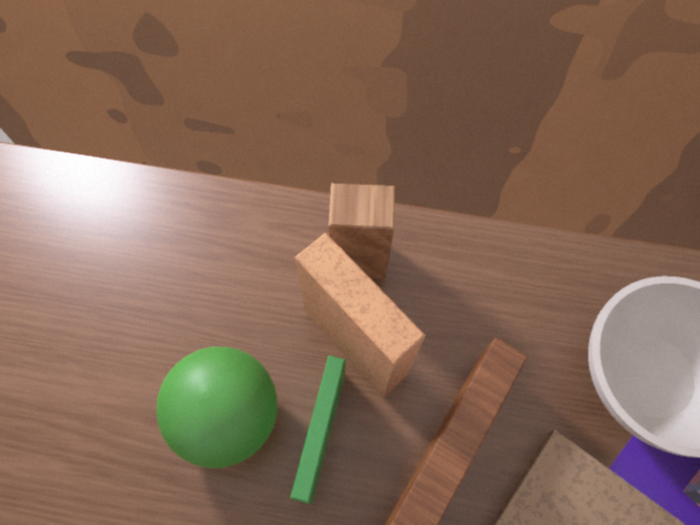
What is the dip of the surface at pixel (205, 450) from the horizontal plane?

52°

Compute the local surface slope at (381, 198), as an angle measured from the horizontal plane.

0°

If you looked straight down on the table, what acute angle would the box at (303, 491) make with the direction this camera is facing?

13°

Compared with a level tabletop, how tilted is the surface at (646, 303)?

60°

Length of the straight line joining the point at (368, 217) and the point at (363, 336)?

60mm

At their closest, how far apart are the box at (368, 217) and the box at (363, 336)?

9mm

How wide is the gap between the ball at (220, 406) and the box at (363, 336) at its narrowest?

38mm

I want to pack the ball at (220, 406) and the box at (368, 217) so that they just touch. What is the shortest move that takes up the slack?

66mm

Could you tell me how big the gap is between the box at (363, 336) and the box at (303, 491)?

6mm

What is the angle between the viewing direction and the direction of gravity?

22°

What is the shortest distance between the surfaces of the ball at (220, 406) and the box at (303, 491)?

17mm

